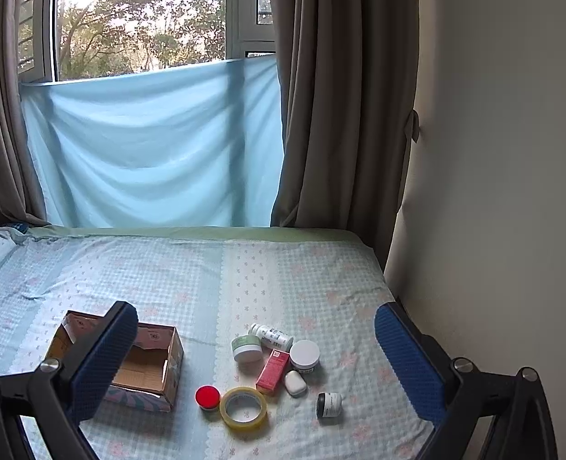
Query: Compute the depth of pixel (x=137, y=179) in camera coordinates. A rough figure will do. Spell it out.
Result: One hundred twelve centimetres
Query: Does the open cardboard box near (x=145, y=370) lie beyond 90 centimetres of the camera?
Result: No
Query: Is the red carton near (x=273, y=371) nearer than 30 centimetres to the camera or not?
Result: No
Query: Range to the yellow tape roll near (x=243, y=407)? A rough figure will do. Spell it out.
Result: Fifty-one centimetres
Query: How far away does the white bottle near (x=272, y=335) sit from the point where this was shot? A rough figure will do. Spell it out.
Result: Sixty-three centimetres
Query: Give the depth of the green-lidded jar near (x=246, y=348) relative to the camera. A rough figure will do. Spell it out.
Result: Fifty-eight centimetres
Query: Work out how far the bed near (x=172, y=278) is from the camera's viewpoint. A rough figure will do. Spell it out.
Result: Eighty-one centimetres
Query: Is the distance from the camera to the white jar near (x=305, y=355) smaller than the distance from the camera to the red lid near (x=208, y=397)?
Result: No
